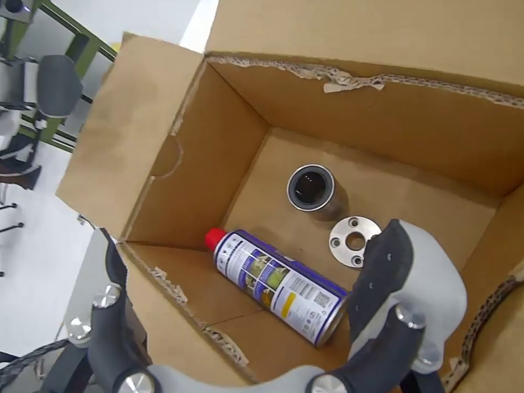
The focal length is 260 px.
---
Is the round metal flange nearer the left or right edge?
right
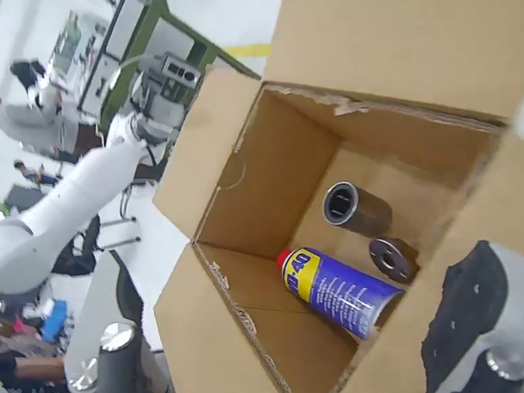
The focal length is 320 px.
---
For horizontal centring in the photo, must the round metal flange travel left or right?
left
